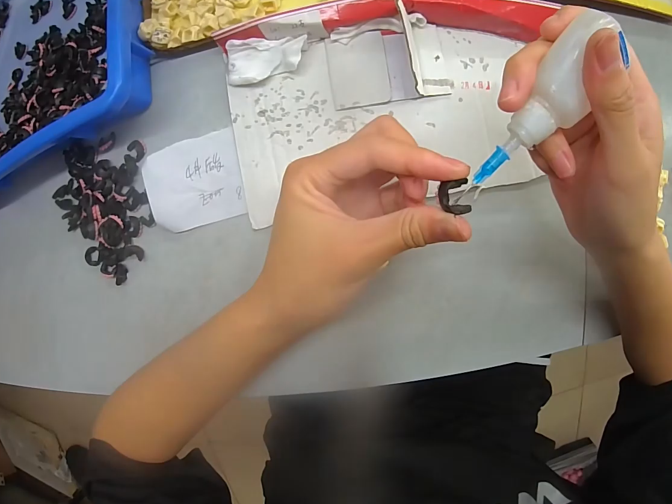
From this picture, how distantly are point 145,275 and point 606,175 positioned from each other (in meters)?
0.291

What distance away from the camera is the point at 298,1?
211 millimetres

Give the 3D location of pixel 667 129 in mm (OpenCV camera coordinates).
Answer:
(283, -109, 209)

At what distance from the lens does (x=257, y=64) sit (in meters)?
0.217

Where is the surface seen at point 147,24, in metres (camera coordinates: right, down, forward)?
(-0.136, -0.159, 0.199)

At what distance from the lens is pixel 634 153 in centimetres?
10.5

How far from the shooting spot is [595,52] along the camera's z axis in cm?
9.0

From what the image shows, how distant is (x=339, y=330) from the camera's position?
246mm

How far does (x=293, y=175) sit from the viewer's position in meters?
0.173

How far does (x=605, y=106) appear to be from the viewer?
0.334 ft

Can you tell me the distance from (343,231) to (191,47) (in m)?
0.180

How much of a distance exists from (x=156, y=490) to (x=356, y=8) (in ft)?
1.179

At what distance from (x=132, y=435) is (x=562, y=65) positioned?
1.056 feet

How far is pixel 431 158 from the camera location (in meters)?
0.139

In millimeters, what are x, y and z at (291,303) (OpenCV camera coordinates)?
(-22, 25, 177)

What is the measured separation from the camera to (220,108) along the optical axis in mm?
234
